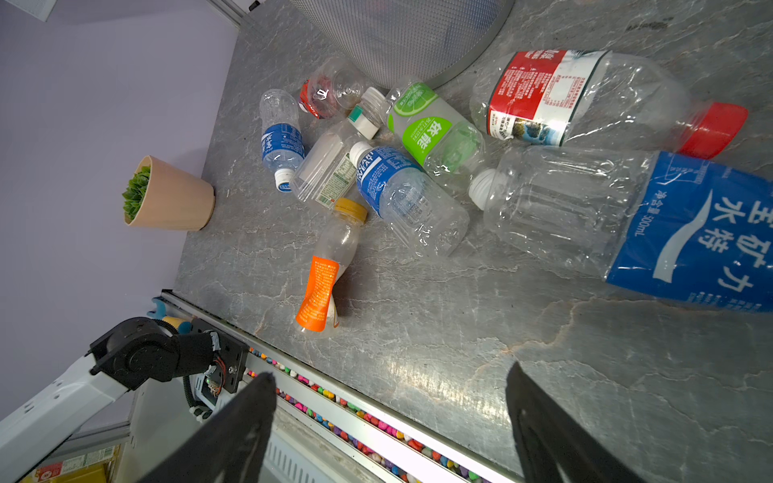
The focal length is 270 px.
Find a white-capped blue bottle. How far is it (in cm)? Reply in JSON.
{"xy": [280, 141], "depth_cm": 40.9}
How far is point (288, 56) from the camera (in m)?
0.560
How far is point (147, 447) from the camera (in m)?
0.561
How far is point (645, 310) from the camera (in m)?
0.194
